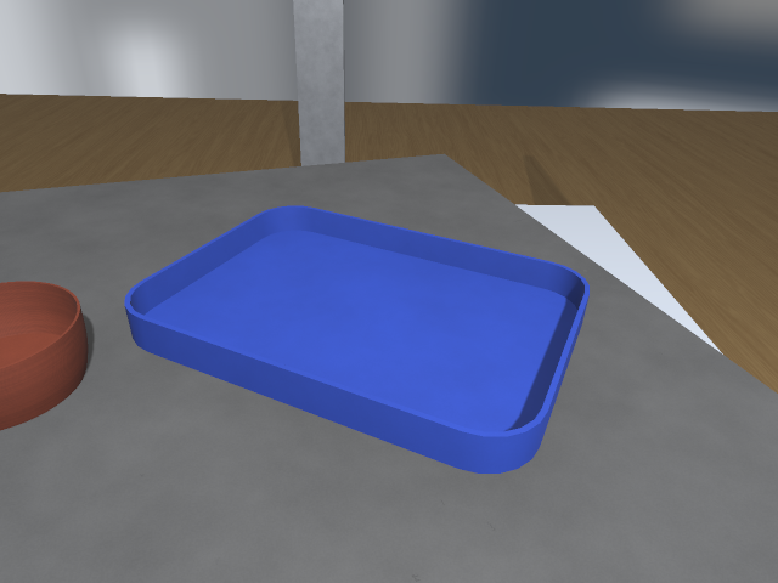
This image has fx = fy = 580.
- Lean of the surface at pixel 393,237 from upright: 0 degrees
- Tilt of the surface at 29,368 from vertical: 1 degree
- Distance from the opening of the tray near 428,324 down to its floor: 1.9 centimeters
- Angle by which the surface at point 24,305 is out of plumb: 4 degrees
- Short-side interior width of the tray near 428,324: 16.7 centimeters
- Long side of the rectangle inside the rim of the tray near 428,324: 23.4 centimeters
